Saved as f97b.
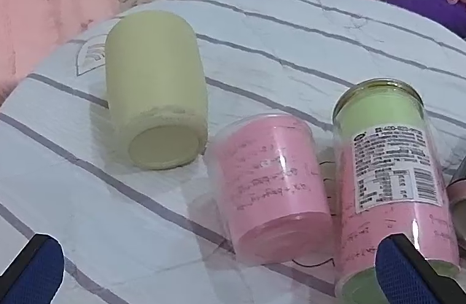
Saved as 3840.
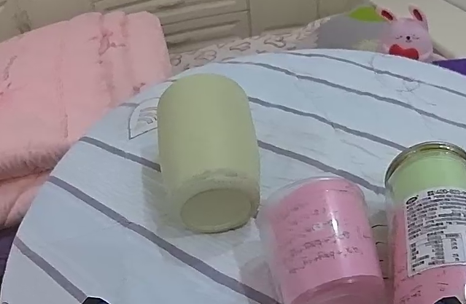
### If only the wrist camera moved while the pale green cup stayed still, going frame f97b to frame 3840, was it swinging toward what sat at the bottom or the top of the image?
the top

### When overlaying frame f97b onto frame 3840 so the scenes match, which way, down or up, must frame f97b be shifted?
down

